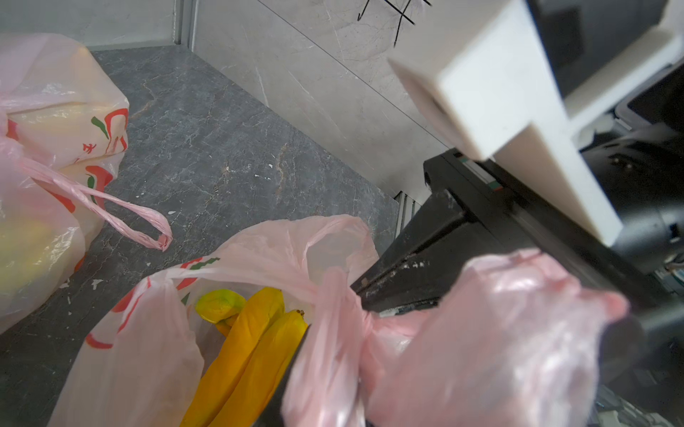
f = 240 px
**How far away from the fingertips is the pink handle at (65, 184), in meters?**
0.258 meters

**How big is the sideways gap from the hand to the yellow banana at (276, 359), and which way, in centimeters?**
2.8 centimeters to the left

